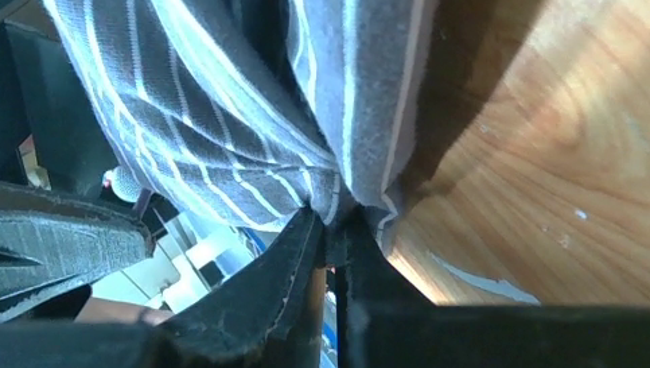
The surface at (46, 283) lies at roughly 16 cm from the camera.
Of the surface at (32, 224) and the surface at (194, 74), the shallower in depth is the surface at (194, 74).
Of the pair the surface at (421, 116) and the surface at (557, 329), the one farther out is the surface at (421, 116).
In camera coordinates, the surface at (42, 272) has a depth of 16 cm.
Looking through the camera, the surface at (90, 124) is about 21 cm away.
